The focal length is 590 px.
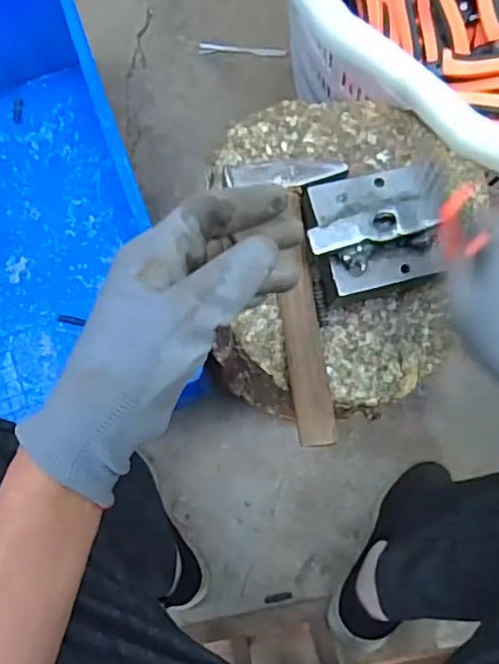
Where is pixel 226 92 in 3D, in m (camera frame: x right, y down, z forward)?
(-0.035, -0.326, 0.872)

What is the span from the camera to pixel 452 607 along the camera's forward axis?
48.1 centimetres

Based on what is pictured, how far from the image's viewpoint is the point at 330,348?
17.52 inches

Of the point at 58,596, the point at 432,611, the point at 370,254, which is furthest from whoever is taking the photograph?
the point at 432,611

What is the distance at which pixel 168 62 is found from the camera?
878 mm

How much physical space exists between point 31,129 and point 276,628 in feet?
2.395

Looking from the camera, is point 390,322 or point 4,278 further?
point 4,278

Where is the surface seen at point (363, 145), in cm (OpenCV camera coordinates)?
(8.8, -14.1, 48.4)

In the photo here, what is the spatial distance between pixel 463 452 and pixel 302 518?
22.0 cm

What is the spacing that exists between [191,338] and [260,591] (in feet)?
1.878

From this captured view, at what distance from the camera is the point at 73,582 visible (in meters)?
0.279

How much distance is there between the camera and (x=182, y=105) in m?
0.865

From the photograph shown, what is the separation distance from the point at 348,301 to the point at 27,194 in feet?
1.792

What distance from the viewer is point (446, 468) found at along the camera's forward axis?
2.443 feet

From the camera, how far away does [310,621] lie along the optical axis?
67.4 cm

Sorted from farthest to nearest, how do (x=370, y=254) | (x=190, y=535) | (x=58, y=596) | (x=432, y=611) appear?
(x=190, y=535) > (x=432, y=611) > (x=370, y=254) > (x=58, y=596)

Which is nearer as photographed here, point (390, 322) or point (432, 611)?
point (390, 322)

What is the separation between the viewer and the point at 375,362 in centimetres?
44.7

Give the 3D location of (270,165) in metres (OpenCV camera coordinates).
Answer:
(0.015, -0.118, 0.451)

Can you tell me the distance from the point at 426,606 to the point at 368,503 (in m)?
0.225

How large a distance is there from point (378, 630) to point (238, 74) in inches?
29.52

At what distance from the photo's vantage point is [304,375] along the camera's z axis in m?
0.420
